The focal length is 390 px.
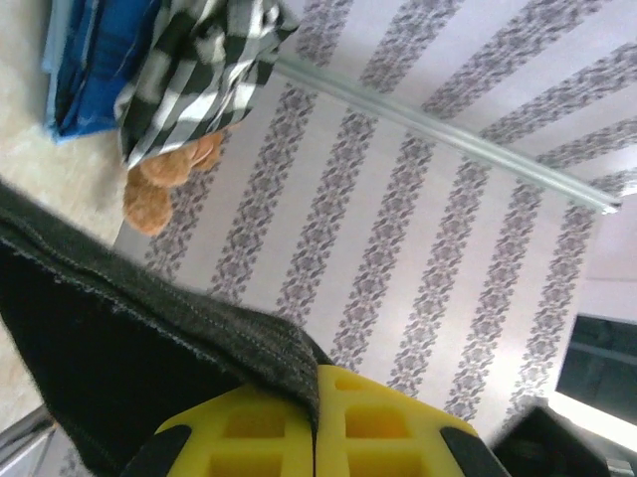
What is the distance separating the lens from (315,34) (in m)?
0.675

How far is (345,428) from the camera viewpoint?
0.068 metres

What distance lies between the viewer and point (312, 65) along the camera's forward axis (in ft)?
2.515

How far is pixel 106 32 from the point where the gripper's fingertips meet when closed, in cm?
32.9

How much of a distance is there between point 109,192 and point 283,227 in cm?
31.8

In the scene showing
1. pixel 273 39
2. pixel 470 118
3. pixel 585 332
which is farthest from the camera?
pixel 585 332

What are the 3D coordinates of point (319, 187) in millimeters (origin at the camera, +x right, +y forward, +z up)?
(16, 791, 110)

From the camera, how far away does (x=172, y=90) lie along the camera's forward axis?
32.5 centimetres

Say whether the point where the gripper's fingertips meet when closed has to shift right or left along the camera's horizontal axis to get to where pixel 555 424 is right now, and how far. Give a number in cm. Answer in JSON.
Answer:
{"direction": "right", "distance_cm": 11.0}

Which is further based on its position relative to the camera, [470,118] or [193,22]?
[470,118]

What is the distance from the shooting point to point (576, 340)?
7.610 feet

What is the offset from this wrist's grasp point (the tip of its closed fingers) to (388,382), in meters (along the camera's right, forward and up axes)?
(0.155, 0.699, -0.251)

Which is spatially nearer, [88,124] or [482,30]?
[88,124]

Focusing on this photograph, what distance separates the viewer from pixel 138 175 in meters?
0.530

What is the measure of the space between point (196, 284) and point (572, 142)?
0.755m

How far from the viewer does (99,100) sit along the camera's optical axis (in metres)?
0.337

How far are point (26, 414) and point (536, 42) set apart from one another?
0.898 meters

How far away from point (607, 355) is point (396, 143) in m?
2.154

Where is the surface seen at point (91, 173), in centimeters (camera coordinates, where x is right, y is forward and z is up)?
(-28.4, 50.0, 8.8)

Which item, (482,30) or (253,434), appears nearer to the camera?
(253,434)

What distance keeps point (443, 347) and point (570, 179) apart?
18.02 inches

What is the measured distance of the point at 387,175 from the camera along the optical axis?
811 millimetres

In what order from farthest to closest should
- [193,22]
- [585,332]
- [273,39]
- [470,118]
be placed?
1. [585,332]
2. [470,118]
3. [273,39]
4. [193,22]

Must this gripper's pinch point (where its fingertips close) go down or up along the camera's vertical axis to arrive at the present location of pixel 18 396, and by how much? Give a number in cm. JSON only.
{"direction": "down", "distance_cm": 17.4}

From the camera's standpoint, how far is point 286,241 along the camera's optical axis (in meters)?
0.777

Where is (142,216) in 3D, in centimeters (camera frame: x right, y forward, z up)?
(-22.8, 52.6, 3.5)

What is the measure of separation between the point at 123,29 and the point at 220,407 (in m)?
0.334
